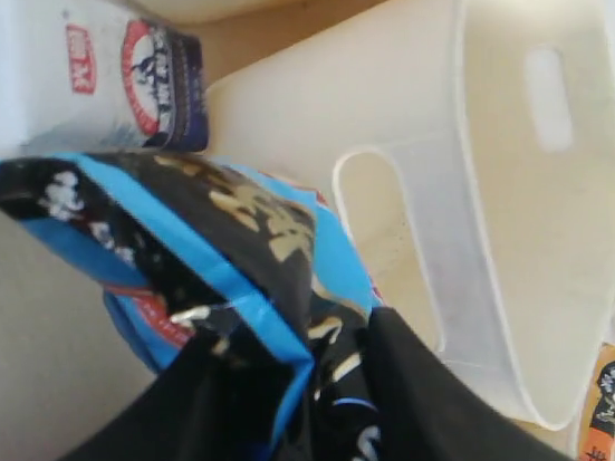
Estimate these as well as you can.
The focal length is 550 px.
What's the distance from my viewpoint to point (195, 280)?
3.2 inches
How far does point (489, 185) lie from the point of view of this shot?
15.9 inches
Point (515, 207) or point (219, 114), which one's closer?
point (219, 114)
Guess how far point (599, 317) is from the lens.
11.1 inches
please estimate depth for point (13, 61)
5.0 inches
